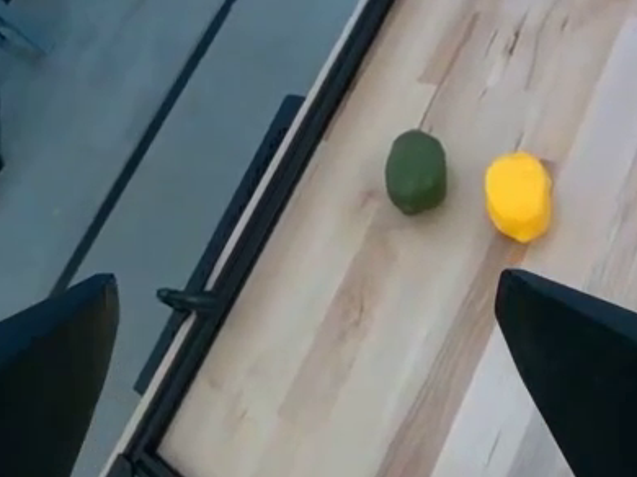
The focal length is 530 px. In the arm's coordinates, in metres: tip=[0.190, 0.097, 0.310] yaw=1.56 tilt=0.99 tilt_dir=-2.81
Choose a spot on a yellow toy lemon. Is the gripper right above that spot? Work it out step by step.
Yellow toy lemon: pixel (516, 173)
Going straight down, the gripper lands at: (500, 460)
Error right in the picture ~ 0.060 m
Error up in the picture ~ 0.189 m
Picture right, in the arm's axes = (cos(yaw), sin(yaw)) = (cos(1.56), sin(1.56)) = (0.011, 1.000)
Picture up, in the arm's axes = (-sin(yaw), cos(yaw)) = (-1.000, 0.011)
Move = error right * picture right + error up * picture up = 0.060 * (0.011, 1.000) + 0.189 * (-1.000, 0.011) = (-0.188, 0.062) m
New position = tip + move = (0.190, 0.097) + (-0.188, 0.062) = (0.002, 0.159) m
Length of the move = sqrt((-0.188)**2 + 0.062**2) = 0.198 m
Lined up (within 0.02 m)? 0.198 >= 0.02, so no
